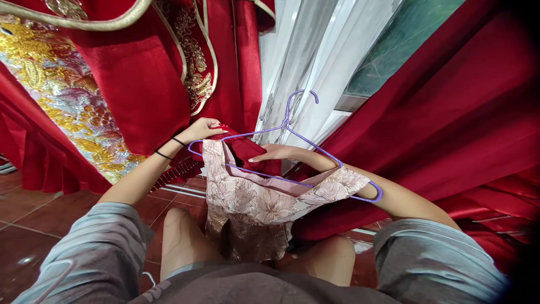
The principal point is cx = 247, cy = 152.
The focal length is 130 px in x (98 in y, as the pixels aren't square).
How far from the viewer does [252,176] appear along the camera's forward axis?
0.345 metres

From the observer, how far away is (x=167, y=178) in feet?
1.396

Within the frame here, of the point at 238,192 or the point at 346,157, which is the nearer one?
the point at 238,192

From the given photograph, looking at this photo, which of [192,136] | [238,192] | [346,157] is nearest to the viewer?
[192,136]

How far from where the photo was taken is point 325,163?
0.845 feet

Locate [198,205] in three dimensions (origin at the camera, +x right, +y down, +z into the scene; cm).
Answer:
(-38.9, 55.4, 104.5)

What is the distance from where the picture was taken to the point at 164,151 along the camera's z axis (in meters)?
0.280

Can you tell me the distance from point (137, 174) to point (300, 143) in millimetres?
598

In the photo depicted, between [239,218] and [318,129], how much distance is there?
54.0cm

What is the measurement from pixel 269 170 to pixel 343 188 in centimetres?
15.7

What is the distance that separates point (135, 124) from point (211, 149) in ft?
0.473

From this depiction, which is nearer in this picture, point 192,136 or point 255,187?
point 192,136

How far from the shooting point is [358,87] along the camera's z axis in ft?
1.817

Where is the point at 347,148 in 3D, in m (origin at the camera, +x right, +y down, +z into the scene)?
(0.345, -0.017, 0.462)

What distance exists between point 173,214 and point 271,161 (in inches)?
20.09

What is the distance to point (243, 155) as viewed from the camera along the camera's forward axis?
324 millimetres

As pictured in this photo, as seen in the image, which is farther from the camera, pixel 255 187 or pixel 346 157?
pixel 346 157

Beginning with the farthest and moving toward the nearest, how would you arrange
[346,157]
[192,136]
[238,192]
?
[346,157]
[238,192]
[192,136]

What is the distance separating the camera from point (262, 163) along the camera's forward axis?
13.53 inches

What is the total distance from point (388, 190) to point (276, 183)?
0.688ft

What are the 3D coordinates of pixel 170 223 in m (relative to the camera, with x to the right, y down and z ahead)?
(-0.287, 0.349, 0.495)

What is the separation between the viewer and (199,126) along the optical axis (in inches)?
12.34

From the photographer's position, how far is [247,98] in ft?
1.510
